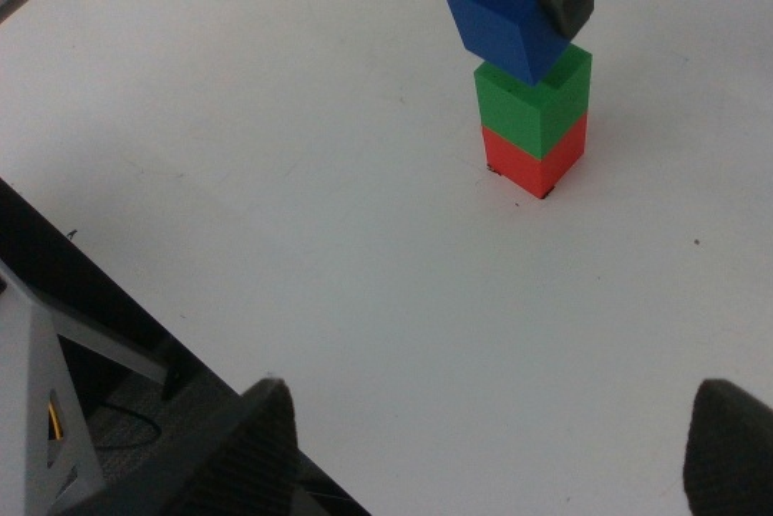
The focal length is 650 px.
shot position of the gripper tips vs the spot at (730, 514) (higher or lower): Higher
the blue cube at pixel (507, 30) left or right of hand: Right
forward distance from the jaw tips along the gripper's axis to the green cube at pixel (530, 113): 28.3 cm
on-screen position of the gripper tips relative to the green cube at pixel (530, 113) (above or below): Below
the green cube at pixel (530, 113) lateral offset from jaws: Right: 3.6 cm
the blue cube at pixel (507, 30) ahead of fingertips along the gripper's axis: 23.6 cm
